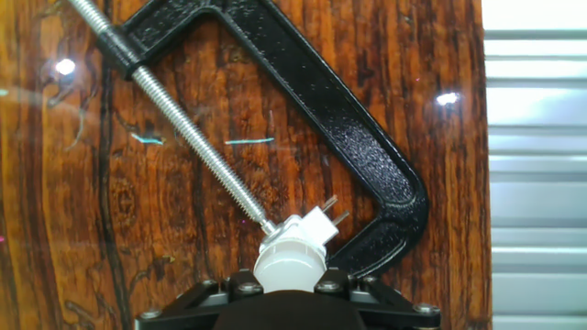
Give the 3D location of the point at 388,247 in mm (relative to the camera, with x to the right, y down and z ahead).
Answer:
(77, 72, 346)

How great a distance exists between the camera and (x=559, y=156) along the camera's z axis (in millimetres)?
356

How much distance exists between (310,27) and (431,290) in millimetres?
250

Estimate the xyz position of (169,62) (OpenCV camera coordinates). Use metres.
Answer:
(-0.109, -0.084, 0.356)

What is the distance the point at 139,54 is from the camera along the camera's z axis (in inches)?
13.12

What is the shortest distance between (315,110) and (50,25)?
239 millimetres

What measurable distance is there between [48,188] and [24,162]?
3.0 cm

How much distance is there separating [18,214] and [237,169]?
0.642 ft

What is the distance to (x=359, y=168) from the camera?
34.6 cm

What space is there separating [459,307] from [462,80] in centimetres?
19.7

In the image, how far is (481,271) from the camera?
36.1cm

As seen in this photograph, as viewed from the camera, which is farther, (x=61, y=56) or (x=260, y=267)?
(x=61, y=56)

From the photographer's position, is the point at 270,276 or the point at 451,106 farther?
the point at 451,106

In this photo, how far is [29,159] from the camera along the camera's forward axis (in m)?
0.362

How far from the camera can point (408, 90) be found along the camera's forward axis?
1.161ft

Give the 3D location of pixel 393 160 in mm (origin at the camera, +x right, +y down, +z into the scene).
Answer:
(81, 0, 345)

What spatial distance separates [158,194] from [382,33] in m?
0.238

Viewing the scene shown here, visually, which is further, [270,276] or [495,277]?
[495,277]

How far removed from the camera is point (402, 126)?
14.00 inches

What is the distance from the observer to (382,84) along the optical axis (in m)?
0.354

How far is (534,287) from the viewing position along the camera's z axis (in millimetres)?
362
